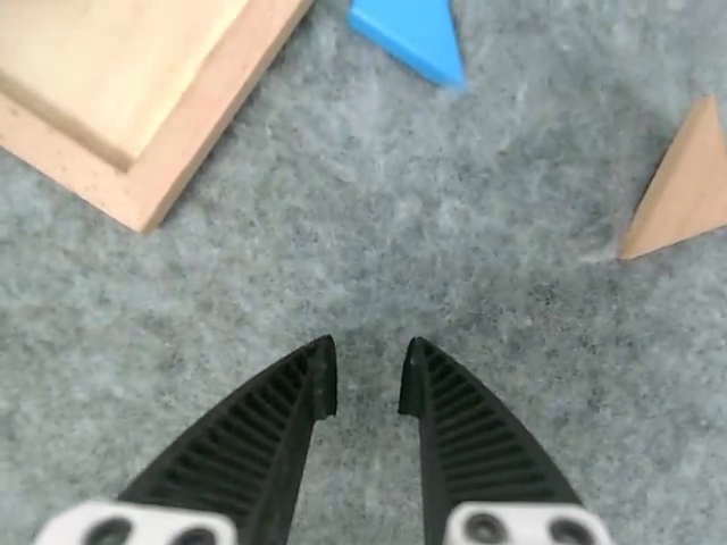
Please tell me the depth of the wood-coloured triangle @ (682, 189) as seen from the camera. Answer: 5.5 in
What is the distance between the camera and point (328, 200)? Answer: 5.3 in
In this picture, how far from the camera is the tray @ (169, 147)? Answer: 4.8 in
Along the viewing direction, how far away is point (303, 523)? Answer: 5.4 in
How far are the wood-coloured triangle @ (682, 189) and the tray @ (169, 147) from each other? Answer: 5.2 in
